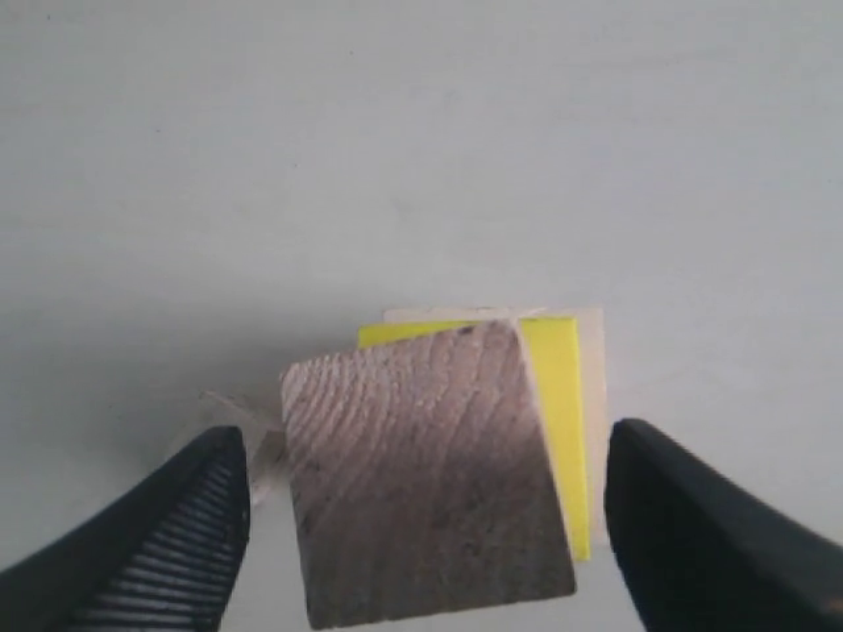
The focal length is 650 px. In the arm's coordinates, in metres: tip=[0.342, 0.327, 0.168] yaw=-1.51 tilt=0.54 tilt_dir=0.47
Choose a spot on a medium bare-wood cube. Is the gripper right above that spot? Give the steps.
Medium bare-wood cube: at (426, 503)
Where the gripper would land: (427, 472)
Error right in the image: about 0.001 m
Error up in the image: about -0.005 m
Image right, in the arm's axes = (cos(yaw), sin(yaw)) = (cos(-1.51), sin(-1.51)) = (0.061, -0.998)
Image up, in the arm's axes = (-sin(yaw), cos(yaw)) = (0.998, 0.061)
Move = error right * image right + error up * image up = 0.001 * (0.061, -0.998) + (-0.005) * (0.998, 0.061) = (-0.005, -0.001) m
Target = tip + move = (0.342, 0.327) + (-0.005, -0.001) = (0.337, 0.326) m
Distance to move = sqrt((-0.005)^2 + (-0.001)^2) = 0.005 m
Lined up (within 0.02 m)? 0.005 < 0.02, so yes
